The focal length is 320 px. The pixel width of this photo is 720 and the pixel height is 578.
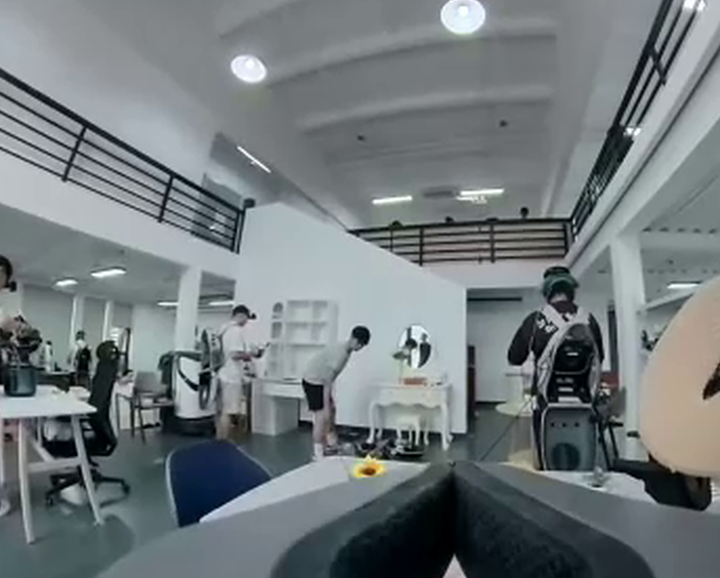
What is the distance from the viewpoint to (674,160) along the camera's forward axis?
134.3cm

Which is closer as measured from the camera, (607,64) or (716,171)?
(716,171)

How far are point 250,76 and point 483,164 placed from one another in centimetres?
569.2

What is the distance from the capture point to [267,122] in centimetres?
629.8

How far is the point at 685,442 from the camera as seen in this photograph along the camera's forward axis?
16.9 cm

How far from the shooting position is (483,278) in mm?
5319

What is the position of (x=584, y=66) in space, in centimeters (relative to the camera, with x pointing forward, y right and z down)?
(323.8, 295.2, -332.5)

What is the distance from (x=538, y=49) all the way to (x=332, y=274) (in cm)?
509.3

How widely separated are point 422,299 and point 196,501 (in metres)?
3.667

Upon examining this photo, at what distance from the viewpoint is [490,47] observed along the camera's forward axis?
4338 millimetres

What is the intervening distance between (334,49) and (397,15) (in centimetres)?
128.3

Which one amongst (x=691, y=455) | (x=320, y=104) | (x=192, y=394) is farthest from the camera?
(x=320, y=104)

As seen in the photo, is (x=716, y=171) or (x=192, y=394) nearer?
(x=716, y=171)

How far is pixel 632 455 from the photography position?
6.617ft

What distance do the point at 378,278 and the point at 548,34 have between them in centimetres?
487.3

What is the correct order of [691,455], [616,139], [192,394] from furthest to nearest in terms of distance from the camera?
[192,394]
[616,139]
[691,455]

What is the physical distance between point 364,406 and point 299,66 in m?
5.944

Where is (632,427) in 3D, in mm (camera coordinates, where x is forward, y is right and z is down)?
(2075, 2493, 1340)

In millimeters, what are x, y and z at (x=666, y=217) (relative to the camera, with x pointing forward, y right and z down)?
(2374, 3271, -871)

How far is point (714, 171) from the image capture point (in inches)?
58.85

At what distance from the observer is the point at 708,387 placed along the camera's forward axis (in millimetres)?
168

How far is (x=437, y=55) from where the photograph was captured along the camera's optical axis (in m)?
4.771

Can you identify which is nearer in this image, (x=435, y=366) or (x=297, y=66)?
(x=435, y=366)
